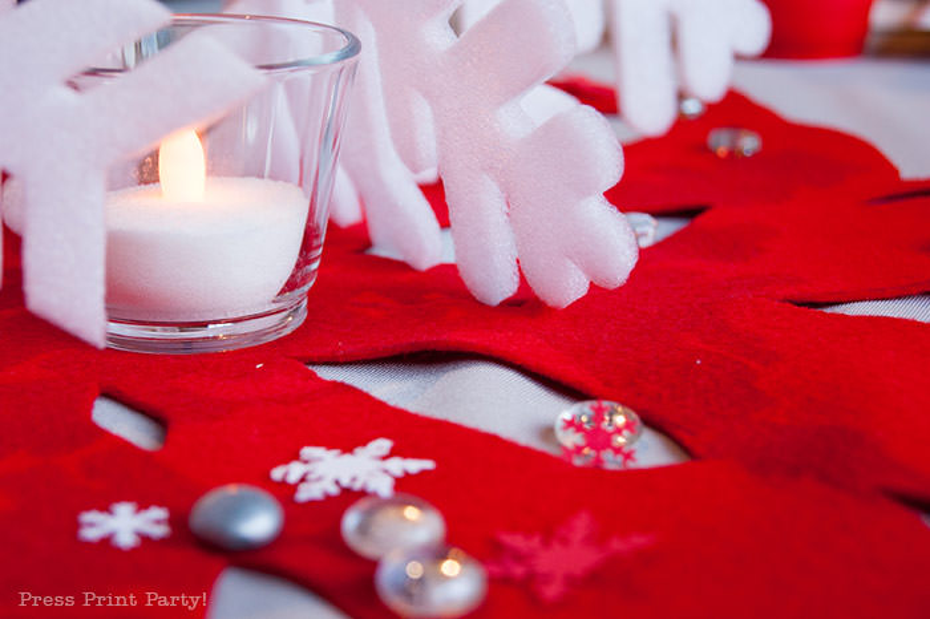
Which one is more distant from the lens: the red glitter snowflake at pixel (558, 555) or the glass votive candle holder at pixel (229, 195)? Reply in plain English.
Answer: The glass votive candle holder.
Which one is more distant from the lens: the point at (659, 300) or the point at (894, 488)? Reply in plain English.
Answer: The point at (659, 300).
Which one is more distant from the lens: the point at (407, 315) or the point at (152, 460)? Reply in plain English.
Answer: The point at (407, 315).
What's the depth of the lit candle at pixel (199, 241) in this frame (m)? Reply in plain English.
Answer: Depth: 0.329 m.
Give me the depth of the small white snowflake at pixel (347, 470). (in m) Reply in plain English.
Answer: Approximately 0.293 m.
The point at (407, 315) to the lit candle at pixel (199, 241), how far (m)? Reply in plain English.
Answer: Best guess: 0.055 m.
